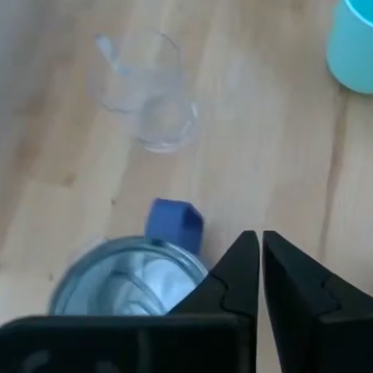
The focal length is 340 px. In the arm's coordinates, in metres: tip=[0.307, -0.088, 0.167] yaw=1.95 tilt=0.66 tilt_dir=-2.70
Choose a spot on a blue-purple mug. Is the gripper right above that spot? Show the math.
Blue-purple mug: at (128, 280)
Spot straight below the gripper: (254, 277)
Gap right in the picture: about -0.071 m
Gap up in the picture: about -0.006 m
Picture right, in the arm's axes = (cos(yaw), sin(yaw)) = (cos(1.95), sin(1.95)) = (-0.370, 0.929)
Picture up, in the arm's axes = (-sin(yaw), cos(yaw)) = (-0.929, -0.370)
Move = gap right * picture right + gap up * picture up = -0.071 * (-0.370, 0.929) + (-0.006) * (-0.929, -0.370) = (0.032, -0.064) m
New position = tip + move = (0.307, -0.088) + (0.032, -0.064) = (0.339, -0.152) m
Distance to move = sqrt(0.032^2 + (-0.064)^2) = 0.072 m
Lined up (within 0.02 m)? 0.072 >= 0.02, so no
